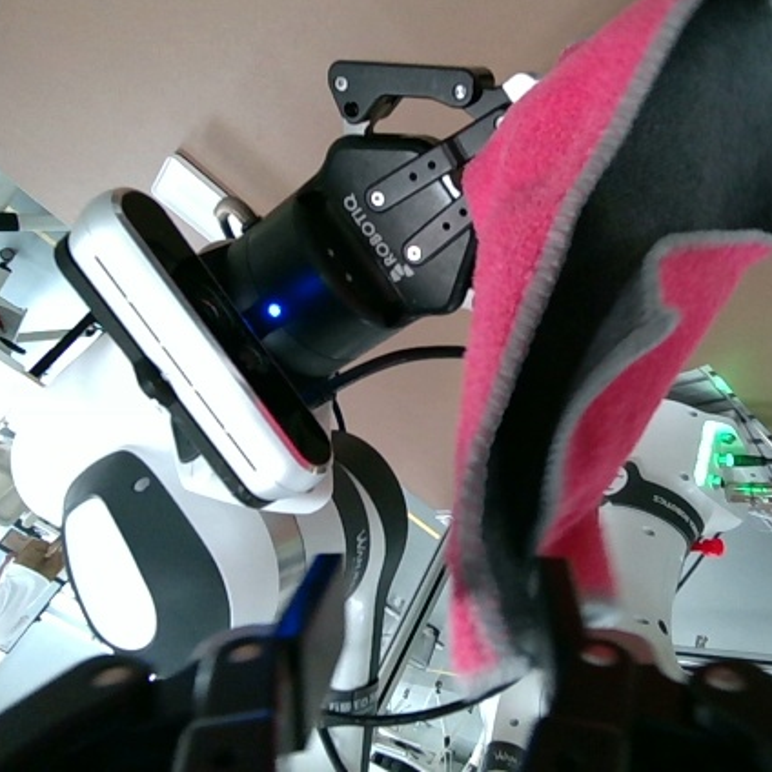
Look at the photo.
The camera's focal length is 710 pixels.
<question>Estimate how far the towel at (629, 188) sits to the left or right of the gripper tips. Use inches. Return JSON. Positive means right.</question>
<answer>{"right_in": 1.7}</answer>
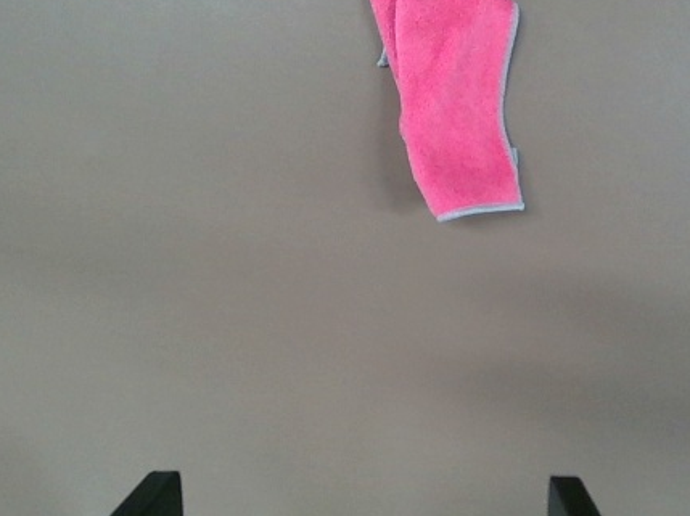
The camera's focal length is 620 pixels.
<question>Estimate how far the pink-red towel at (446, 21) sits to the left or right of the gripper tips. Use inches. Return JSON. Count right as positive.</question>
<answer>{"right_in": 1.6}</answer>
